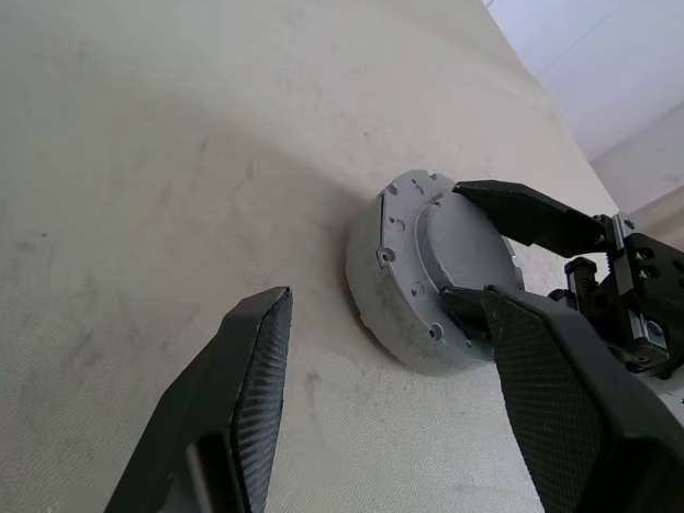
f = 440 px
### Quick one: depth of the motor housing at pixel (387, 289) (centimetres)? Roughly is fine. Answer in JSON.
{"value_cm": 17}

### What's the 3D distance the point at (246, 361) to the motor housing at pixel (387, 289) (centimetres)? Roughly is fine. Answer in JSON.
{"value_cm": 11}

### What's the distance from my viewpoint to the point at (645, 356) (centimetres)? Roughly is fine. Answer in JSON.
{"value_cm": 16}

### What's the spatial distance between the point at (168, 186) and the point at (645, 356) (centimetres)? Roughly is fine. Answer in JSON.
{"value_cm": 19}

